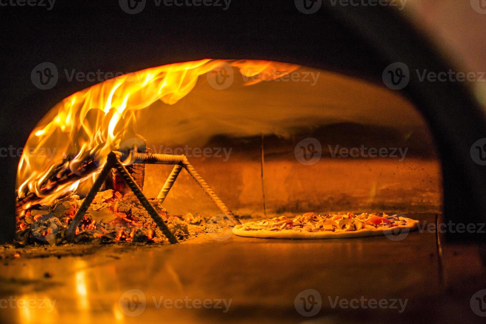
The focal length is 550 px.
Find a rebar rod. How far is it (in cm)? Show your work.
Location: (142, 198)
Edge pixels: (109, 153), (175, 242)
Size in the image = sqrt((175 - 109)^2 + (242 - 153)^2) = 111 px
Actual size ≈ 18.0 cm
Distance = focal length * actual size / size in the image = 550 * 18.0 / 111 = 89.2 cm
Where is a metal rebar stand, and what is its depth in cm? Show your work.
Location: (138, 192)
Edge pixels: (93, 186), (209, 186)
Size in the image = 209 - 93 = 116 px
Actual size ≈ 20.0 cm
Distance = focal length * actual size / size in the image = 550 * 20.0 / 116 = 94.8 cm
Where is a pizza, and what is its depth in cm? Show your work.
Location: (326, 225)
Edge pixels: (232, 228), (418, 223)
Size in the image = sqrt((418 - 232)^2 + (228 - 223)^2) = 186 px
Actual size ≈ 32.6 cm
Distance = focal length * actual size / size in the image = 550 * 32.6 / 186 = 96.4 cm
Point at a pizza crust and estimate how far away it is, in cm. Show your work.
Location: (323, 233)
Edge pixels: (232, 233), (416, 228)
Size in the image = sqrt((416 - 232)^2 + (233 - 228)^2) = 184 px
Actual size ≈ 31.8 cm
Distance = focal length * actual size / size in the image = 550 * 31.8 / 184 = 95.1 cm
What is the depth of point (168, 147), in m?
1.260
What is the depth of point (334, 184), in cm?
121.6
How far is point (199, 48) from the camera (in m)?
0.865
